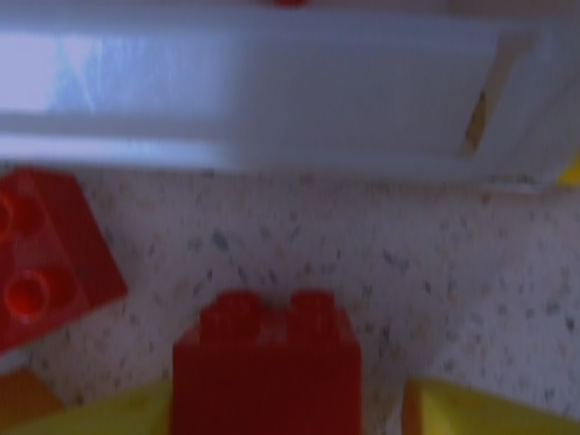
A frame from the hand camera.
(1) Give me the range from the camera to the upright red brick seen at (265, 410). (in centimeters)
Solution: 7.6
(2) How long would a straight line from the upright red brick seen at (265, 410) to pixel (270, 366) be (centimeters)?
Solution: 0.7
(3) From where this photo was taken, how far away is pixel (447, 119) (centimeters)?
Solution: 7.1
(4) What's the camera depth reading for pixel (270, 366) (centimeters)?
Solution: 7.5
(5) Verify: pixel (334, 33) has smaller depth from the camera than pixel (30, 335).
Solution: Yes
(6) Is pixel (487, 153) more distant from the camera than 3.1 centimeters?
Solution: Yes
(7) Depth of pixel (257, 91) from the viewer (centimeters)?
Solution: 7.0
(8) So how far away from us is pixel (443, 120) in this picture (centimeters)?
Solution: 7.1
